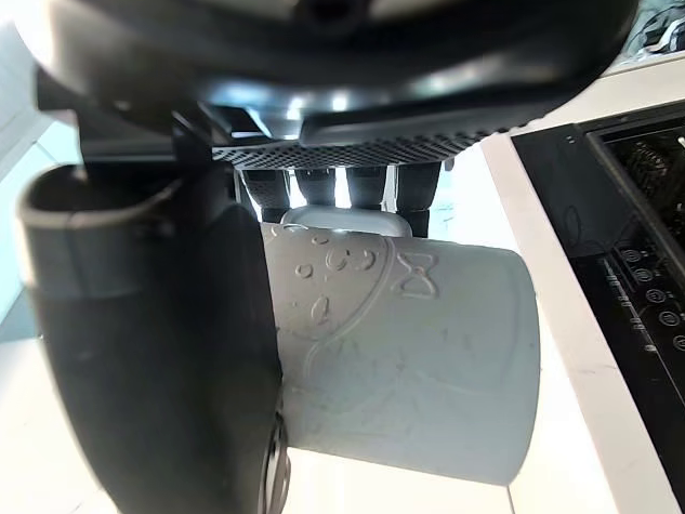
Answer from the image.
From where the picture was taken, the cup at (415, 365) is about 2.9 inches away.
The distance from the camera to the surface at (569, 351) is 10.8 inches.
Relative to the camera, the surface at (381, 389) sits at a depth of 2.9 inches.
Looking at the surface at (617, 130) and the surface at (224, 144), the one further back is the surface at (617, 130).
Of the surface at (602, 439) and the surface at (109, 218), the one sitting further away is the surface at (602, 439).
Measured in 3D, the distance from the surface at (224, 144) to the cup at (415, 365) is 2.5 inches.
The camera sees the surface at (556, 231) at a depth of 15.0 inches.
